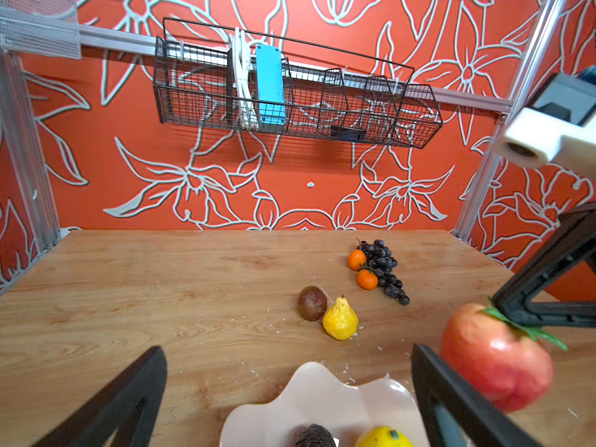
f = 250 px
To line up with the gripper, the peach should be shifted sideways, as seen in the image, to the left.
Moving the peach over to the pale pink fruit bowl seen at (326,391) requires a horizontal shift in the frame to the left.
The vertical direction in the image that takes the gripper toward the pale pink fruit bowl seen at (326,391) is down.
